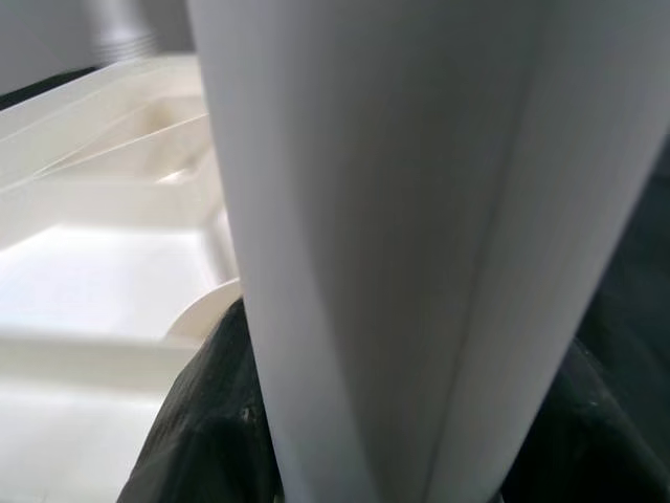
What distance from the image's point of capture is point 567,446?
0.188ft

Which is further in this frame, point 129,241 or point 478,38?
point 129,241

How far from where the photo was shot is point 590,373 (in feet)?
0.198

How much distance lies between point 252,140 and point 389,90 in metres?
0.018

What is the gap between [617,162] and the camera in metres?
0.049

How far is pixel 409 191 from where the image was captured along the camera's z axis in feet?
0.156

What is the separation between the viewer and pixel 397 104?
0.044 metres

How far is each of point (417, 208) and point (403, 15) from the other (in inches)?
0.78

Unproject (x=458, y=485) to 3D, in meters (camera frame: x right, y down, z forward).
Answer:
(0.017, 0.033, 0.058)

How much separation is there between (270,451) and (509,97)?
0.183 ft

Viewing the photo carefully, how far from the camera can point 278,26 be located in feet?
0.140

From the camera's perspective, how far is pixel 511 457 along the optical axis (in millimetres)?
60

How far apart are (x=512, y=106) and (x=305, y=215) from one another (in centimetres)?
2.6

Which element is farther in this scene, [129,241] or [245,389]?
[129,241]

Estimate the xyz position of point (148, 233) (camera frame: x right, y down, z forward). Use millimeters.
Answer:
(-101, -7, 226)

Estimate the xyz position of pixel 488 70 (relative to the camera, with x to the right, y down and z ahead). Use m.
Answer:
(0.015, -0.018, 0.042)

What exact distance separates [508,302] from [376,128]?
2.9cm

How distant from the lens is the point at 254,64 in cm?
4.6

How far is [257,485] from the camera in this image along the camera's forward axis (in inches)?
2.33

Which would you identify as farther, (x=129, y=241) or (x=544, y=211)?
(x=129, y=241)
